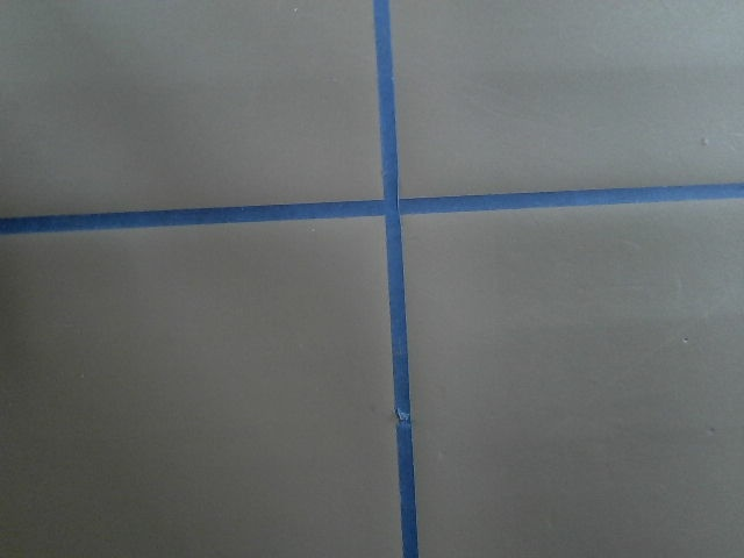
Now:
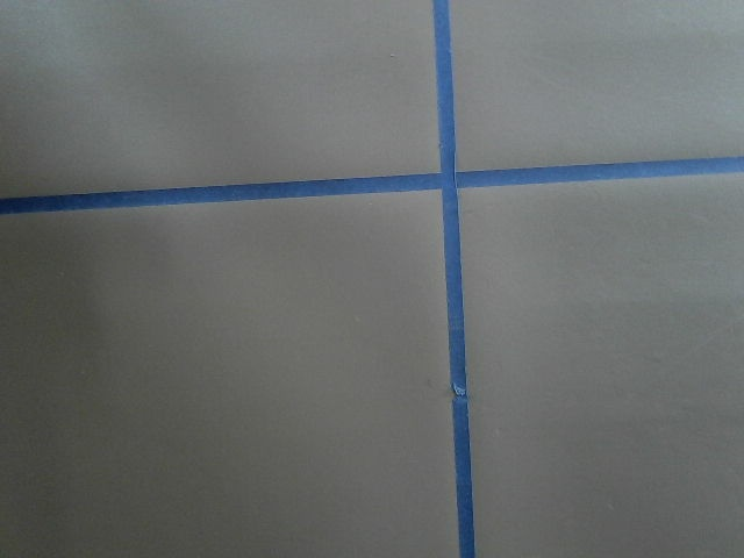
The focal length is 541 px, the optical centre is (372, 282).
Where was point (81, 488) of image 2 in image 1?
[11, 527]
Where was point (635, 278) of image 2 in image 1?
[572, 303]
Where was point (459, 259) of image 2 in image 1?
[403, 285]
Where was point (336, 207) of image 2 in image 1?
[278, 233]
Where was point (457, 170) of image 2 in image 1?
[400, 197]
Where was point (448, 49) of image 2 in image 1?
[390, 76]
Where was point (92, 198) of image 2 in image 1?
[19, 222]
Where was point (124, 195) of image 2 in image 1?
[55, 220]
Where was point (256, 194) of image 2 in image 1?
[195, 219]
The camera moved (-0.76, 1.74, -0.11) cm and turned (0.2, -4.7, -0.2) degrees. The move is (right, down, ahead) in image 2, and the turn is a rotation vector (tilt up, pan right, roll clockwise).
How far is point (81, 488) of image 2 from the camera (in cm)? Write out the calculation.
Same point in image 1: (11, 527)
Lens distortion: small
With the camera's turn undone = (11, 527) rotated by (-0.2, 4.7, 0.2) degrees = (71, 516)
Shift in y = 516 - 488 = 28 px
Pixels from centre = 516 - 282 = 234 px
Depth = (focal length × move down - pixels from centre × move ahead) / shift = (541 × 1.74 - 234 × (-0.11)) / 28 = (941.34 - (-25.74)) / 28 = 967.08 / 28 = 34.5 cm
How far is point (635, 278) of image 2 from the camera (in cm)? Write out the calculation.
Same point in image 1: (572, 303)
Lens distortion: small
With the camera's turn undone = (572, 303) rotated by (-0.2, 4.7, 0.2) degrees = (624, 306)
Shift in y = 306 - 278 = 28 px
Pixels from centre = 306 - 282 = 24 px
Depth = (focal length × move down - pixels from centre × move ahead) / shift = (541 × 1.74 - 24 × (-0.11)) / 28 = (941.34 - (-2.64)) / 28 = 943.98 / 28 = 33.7 cm
